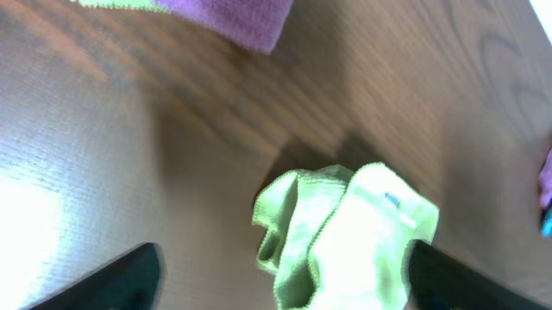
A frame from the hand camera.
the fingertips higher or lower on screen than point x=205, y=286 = higher
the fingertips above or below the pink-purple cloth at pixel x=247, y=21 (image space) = below
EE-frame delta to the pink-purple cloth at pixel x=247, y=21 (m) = left: 0.02, then up: 0.07, then forward: 0.10
